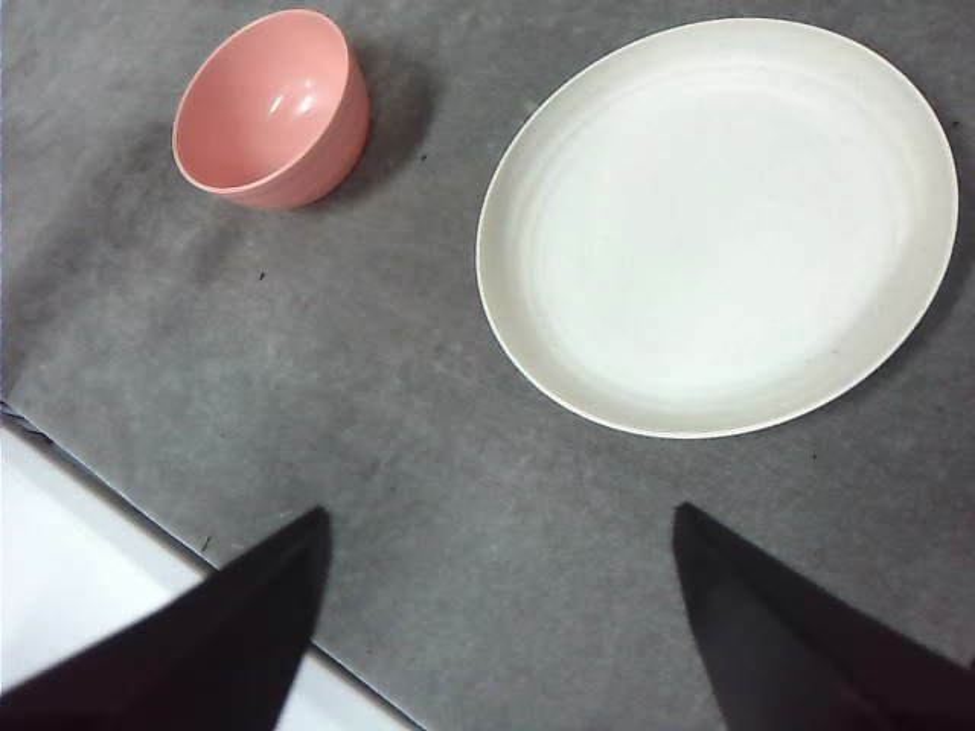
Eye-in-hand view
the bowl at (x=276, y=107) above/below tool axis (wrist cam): Up 0.06 m
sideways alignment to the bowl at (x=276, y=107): Left 0.15 m
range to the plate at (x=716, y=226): 0.32 m
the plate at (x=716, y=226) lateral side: Right
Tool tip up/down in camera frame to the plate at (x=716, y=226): Up
